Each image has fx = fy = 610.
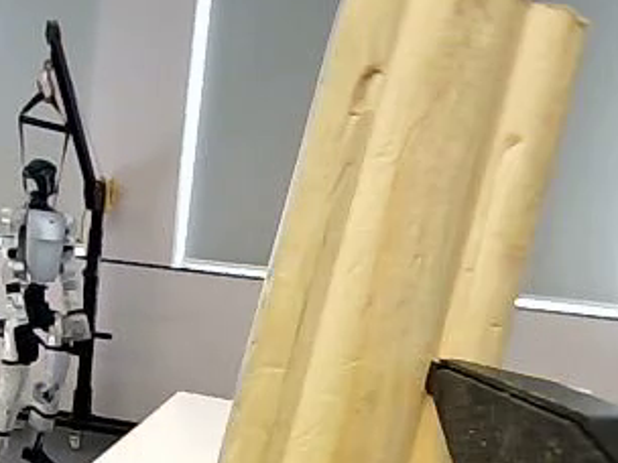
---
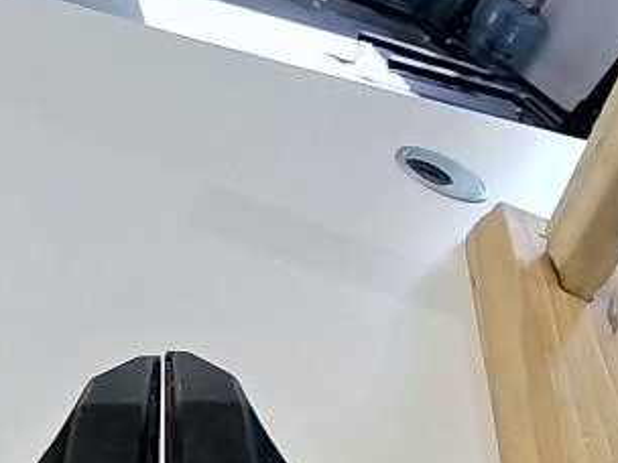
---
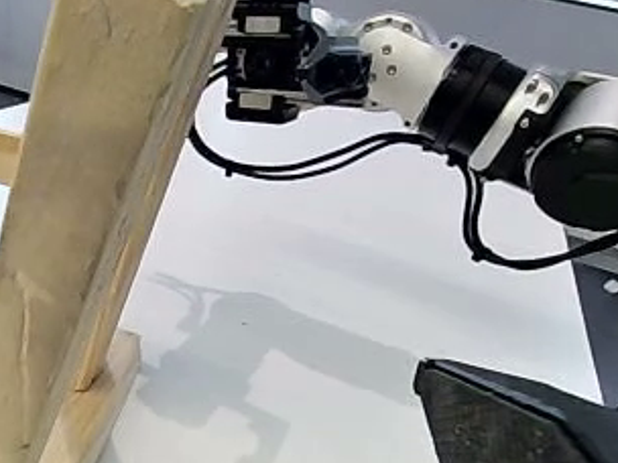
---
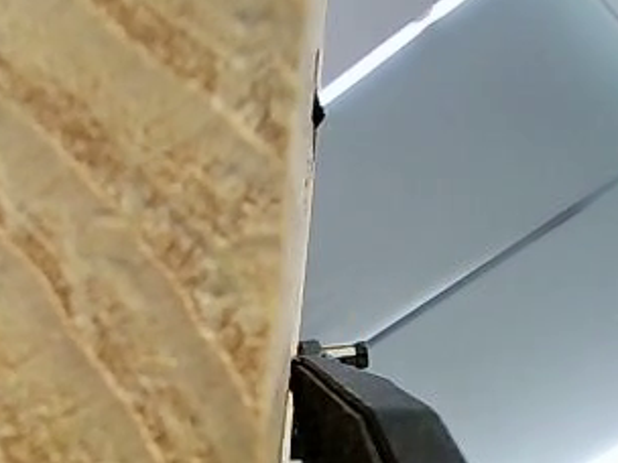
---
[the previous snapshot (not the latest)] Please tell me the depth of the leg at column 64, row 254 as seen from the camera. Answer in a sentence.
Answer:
The range from the camera to the leg at column 64, row 254 is 11.0 cm.
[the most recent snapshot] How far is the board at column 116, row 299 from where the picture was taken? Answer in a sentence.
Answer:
The estimated depth of the board at column 116, row 299 from the camera is 5.5 cm.
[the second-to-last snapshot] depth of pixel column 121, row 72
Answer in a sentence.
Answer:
The range from the camera to pixel column 121, row 72 is 9.8 cm.
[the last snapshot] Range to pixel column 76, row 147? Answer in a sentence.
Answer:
The scene depth at pixel column 76, row 147 is 5.7 cm.
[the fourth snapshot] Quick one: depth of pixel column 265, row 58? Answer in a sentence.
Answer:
Pixel column 265, row 58 sits 6.1 cm from the camera.
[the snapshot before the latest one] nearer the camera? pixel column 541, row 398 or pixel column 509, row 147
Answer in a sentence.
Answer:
For pixel column 541, row 398 versus pixel column 509, row 147, closer to the camera is pixel column 541, row 398.
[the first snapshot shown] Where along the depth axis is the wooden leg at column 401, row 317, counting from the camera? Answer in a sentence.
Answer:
In camera coordinates, the wooden leg at column 401, row 317 has a depth of 9.9 cm.
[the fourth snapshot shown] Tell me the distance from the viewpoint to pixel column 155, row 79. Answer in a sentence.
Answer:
The scene depth at pixel column 155, row 79 is 5.9 cm.
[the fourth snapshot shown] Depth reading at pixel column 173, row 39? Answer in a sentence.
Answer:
Pixel column 173, row 39 appears at a camera distance of 6.0 cm.
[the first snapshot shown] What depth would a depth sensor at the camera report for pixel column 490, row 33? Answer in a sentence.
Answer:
The picture puts pixel column 490, row 33 at a depth of 11.2 cm.
